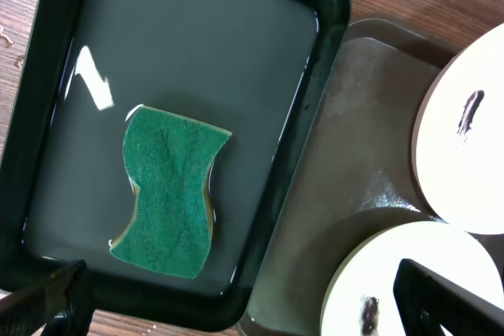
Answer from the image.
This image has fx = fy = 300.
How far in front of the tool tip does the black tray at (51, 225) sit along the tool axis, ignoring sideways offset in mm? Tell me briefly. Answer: 120mm more.
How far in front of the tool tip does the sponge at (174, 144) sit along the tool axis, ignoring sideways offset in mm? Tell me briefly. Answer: 126mm more.
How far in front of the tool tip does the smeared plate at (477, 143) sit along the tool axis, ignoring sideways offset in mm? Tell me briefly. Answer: 180mm more.
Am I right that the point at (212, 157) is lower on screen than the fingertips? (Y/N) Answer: N.
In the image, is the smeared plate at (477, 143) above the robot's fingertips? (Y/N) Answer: Y.
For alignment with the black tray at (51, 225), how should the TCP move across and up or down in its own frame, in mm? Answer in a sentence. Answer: You'd move 149mm left and 71mm down.
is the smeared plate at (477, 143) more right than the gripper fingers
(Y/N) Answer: Y
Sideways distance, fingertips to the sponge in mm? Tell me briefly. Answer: Should be 48mm left.
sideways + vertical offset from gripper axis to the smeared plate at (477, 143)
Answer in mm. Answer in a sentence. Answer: You'd move 209mm right and 25mm down.
